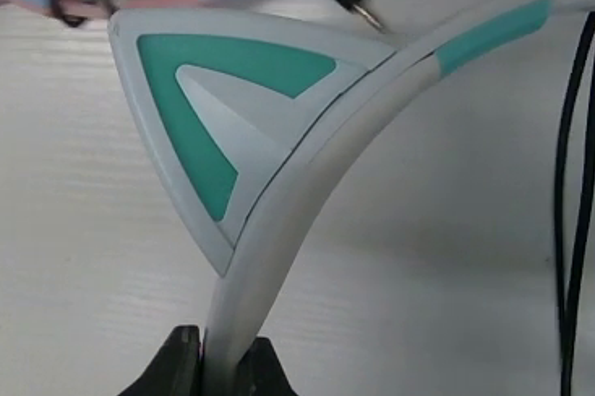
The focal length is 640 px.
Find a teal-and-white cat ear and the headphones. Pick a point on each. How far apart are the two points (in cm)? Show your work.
Teal-and-white cat ear: at (226, 88), depth ≈ 11.6 cm
Headphones: at (255, 106), depth ≈ 11.6 cm
Difference across the image ≈ 0.6 cm
Depth difference = 11.6 - 11.6 = 0.0 cm
Distance = √(difference across the image² + depth difference²) = √(0.6² + 0.0²) = 0.6 cm
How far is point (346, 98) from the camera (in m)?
0.115
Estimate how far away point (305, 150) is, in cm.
11.6
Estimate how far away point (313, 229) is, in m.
0.270
